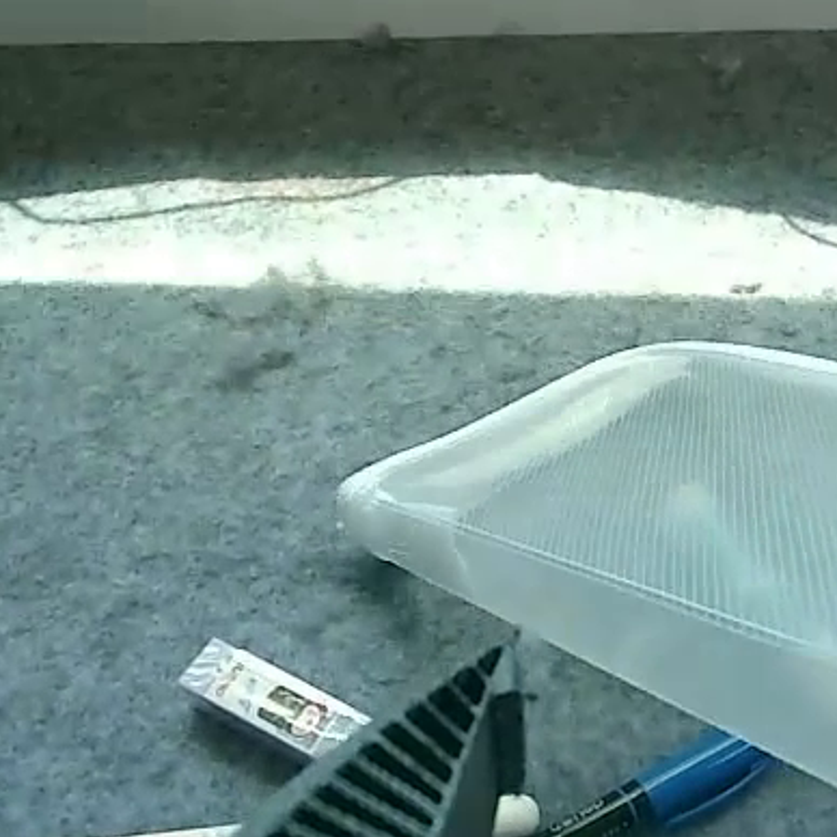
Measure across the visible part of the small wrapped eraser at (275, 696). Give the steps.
Physical span: about 1.7 cm
Opposite edges: (257, 731), (287, 674)
Span in pixels = sqrt((287 - 257)^2 + (731 - 674)^2) = 64 px
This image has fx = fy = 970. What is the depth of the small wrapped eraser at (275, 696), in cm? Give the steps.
Depth = focal length * physical span / span in pixels = 970 * 1.7 / 64 = 25.8 cm
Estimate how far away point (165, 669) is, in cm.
28.5
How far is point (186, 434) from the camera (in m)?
0.335
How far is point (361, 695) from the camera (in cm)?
28.2
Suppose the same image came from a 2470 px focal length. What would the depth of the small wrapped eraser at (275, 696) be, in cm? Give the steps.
Depth = focal length * physical span / span in pixels = 2470 * 1.7 / 64 = 65.6 cm
